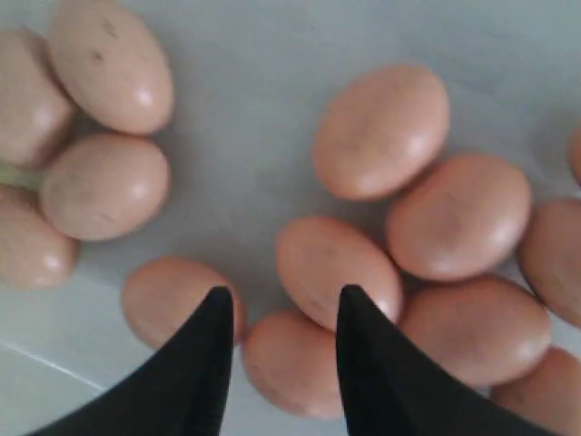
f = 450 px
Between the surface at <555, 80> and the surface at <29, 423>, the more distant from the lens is the surface at <29, 423>.
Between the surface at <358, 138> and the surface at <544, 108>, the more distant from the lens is the surface at <544, 108>.
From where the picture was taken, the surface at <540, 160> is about 20 cm away.
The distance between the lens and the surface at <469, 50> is 19 cm.
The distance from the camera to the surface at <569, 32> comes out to 19 cm.
